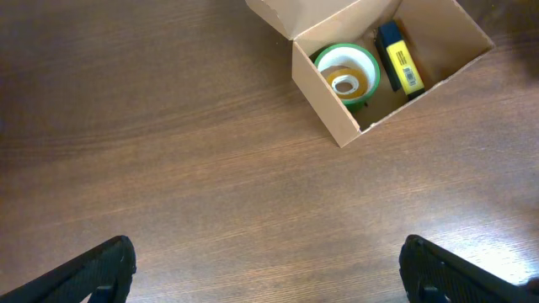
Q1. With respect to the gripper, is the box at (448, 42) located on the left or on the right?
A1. Confirmed: right.

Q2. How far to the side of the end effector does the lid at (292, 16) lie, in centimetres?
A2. 2.7 cm to the right to line up with the lid at (292, 16).

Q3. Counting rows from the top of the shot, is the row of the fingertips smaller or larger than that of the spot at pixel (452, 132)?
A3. The row number is larger for the fingertips.

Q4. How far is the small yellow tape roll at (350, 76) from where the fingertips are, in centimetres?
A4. 36.2 cm, roughly.

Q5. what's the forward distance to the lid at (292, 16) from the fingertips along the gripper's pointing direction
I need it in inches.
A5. The lid at (292, 16) is 12.0 in ahead.

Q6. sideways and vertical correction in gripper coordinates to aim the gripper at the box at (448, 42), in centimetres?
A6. The sideways and vertical offset from the gripper's axis to the box at (448, 42) is 24.2 cm to the right and 4.4 cm up.

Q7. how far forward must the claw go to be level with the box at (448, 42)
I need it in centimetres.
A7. 32.6 cm from the fingertips.

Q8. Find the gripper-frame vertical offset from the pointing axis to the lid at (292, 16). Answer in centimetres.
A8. The TCP, moving up or down in the tool frame to center on the lid at (292, 16), needs to go 7.5 cm up.

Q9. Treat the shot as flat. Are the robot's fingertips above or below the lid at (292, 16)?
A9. In the shot, the robot's fingertips are below the lid at (292, 16).

